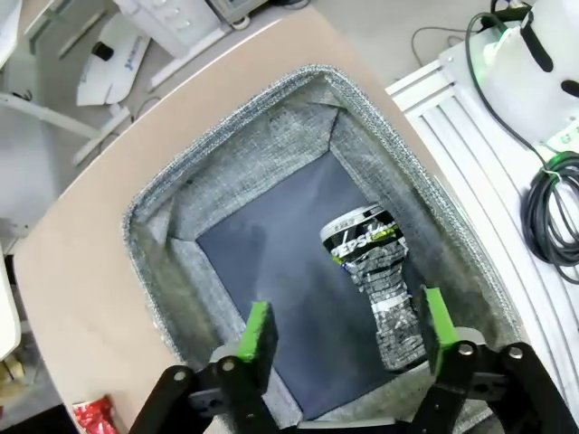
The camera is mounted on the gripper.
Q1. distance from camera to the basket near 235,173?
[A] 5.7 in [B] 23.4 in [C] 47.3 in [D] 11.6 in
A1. D

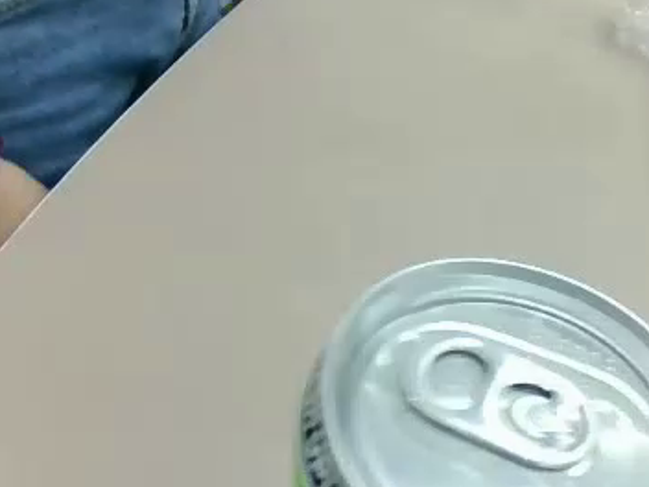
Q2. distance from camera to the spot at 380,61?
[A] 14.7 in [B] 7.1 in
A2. A

